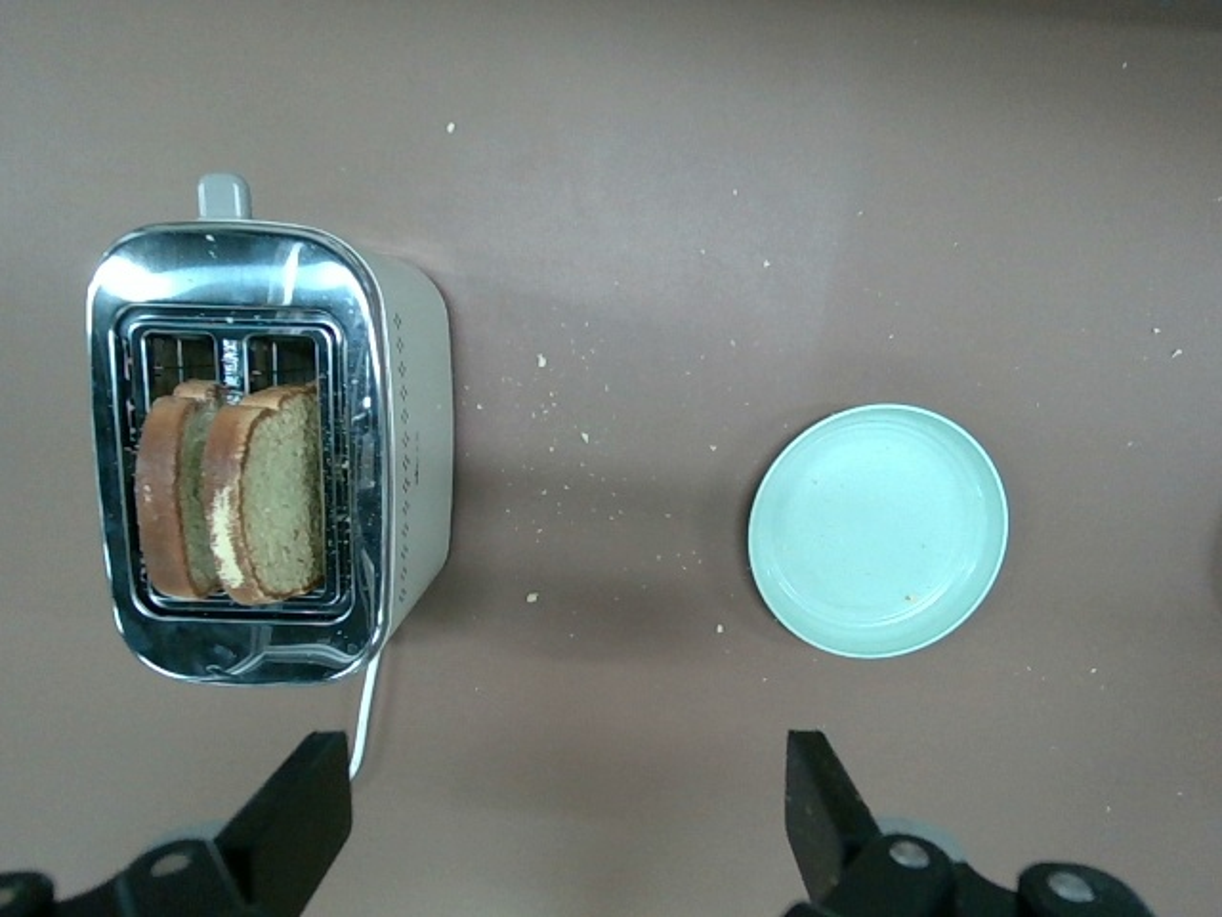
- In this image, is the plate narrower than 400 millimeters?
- yes
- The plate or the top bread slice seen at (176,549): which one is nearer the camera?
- That's the top bread slice.
